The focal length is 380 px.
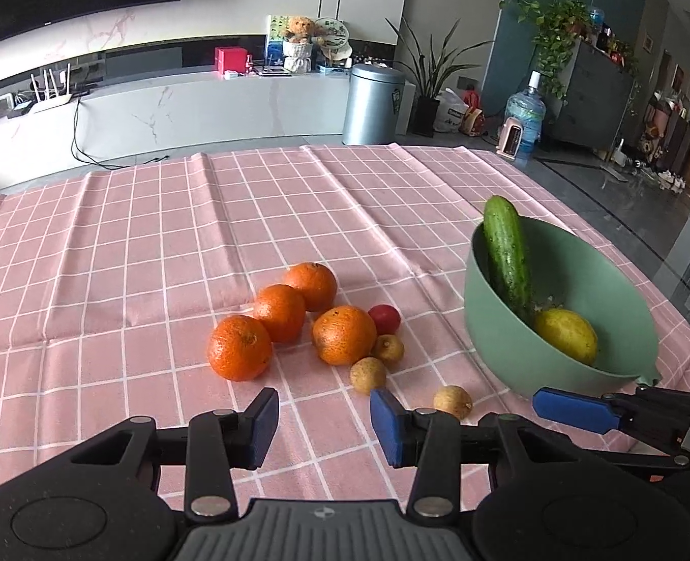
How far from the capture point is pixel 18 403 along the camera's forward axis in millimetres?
198

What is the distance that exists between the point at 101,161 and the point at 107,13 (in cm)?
73.1

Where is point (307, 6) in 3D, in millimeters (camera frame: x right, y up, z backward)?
(-165, 1397, -1551)

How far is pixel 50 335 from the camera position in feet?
0.82

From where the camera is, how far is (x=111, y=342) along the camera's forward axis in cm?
26.1

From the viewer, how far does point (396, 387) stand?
0.911ft

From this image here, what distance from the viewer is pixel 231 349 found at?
23.4 centimetres

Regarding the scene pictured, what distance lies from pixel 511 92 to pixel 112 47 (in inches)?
101.93

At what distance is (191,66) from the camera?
1.57 metres

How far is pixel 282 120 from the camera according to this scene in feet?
5.52

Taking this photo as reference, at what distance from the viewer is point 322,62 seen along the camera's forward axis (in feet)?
5.66

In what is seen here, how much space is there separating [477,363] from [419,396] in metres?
0.07

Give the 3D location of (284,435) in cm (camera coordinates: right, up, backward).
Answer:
(-3.9, -10.1, -23.3)

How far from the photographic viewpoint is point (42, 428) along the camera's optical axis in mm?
191

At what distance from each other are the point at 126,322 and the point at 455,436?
286 millimetres

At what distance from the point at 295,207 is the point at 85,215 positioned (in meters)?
0.27

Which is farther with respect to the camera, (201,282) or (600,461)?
(201,282)

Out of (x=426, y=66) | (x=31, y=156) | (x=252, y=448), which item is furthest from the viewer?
(x=426, y=66)

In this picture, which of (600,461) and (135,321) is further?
(135,321)

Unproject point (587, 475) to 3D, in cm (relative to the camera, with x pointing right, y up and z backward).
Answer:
(5.2, -4.0, -6.0)

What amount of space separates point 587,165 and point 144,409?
3.44 m

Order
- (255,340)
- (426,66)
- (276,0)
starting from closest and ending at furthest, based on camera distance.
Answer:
(255,340) < (276,0) < (426,66)
